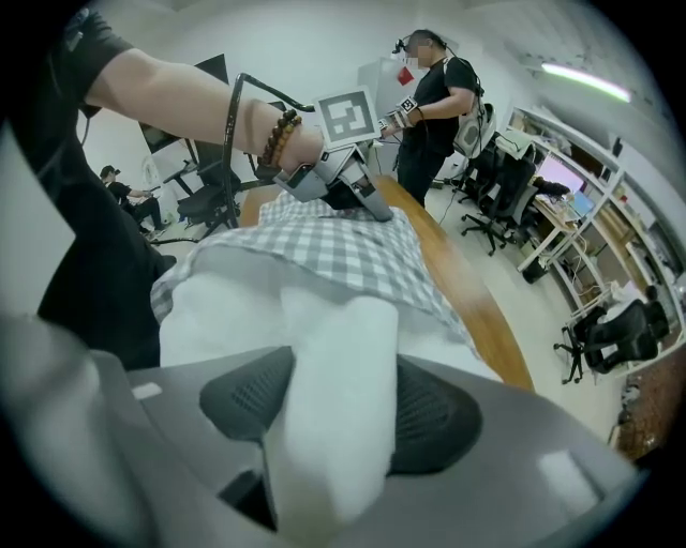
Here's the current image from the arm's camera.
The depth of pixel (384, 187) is 57 centimeters.
